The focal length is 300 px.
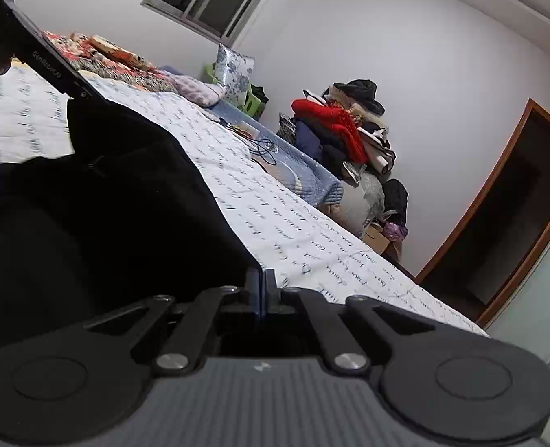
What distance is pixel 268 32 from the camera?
9.062ft

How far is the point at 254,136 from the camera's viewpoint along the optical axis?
55.43 inches

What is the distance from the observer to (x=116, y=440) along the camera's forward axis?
0.116 ft

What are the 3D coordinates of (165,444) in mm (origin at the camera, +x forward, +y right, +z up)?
(37, -17, -36)

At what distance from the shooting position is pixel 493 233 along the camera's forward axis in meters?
3.080

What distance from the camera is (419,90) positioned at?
2.340 m

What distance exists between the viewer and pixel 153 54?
213.9cm

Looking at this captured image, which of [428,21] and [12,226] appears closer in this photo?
[12,226]

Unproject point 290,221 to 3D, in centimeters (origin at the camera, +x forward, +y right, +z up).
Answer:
(62.2, 3.2, 0.4)

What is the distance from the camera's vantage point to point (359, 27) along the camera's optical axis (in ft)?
8.103

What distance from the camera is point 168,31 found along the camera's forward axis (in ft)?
6.855

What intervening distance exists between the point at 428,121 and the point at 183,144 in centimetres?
242.6

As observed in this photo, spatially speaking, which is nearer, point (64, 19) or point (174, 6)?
point (64, 19)

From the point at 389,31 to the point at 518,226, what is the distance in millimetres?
2771

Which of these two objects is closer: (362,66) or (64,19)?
(64,19)

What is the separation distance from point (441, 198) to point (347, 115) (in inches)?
45.19

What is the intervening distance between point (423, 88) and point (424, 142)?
0.509m
